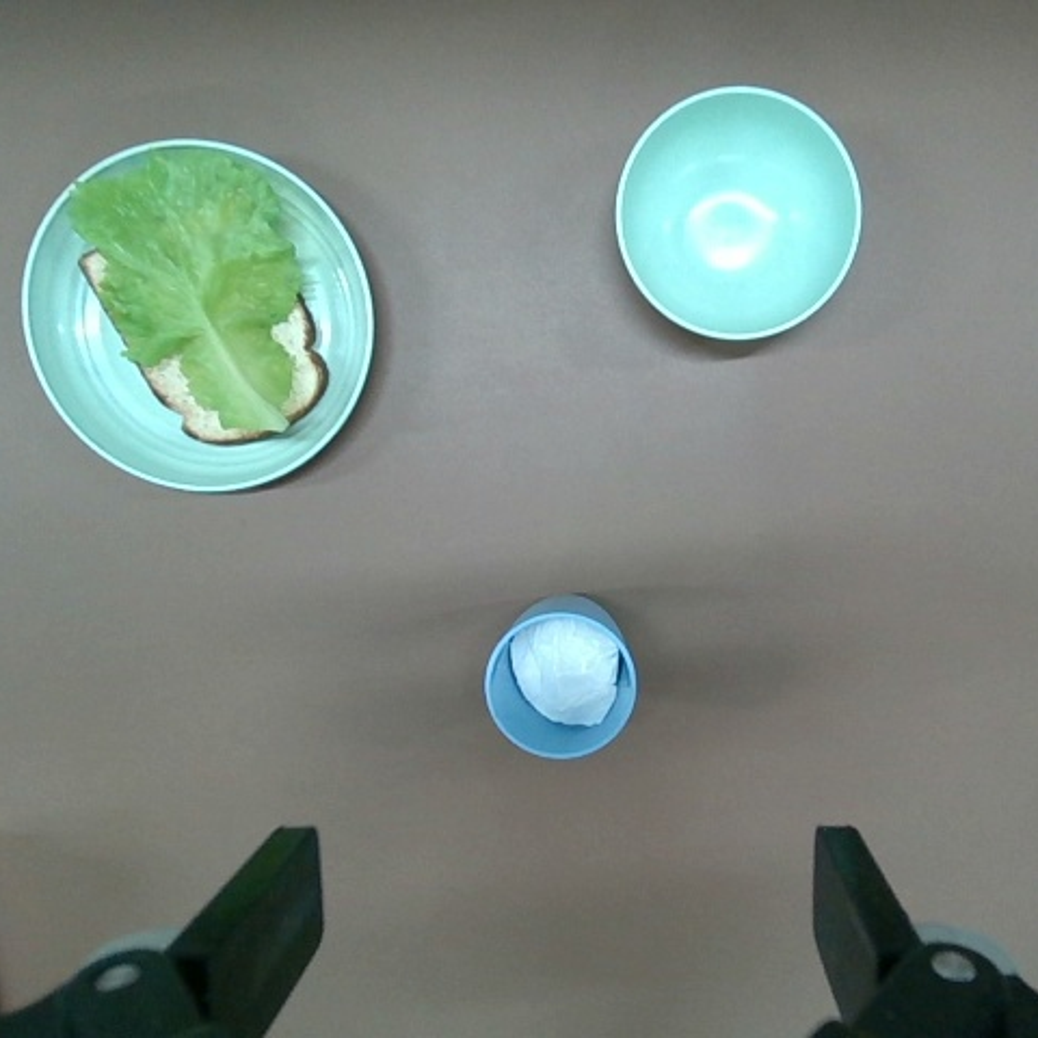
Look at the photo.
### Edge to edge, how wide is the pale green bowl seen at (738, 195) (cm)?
It measures about 13.5 centimeters.

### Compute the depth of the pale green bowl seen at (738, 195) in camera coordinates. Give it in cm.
Close to 49.8 centimeters.

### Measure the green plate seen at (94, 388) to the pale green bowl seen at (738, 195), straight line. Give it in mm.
Close to 403 millimeters.

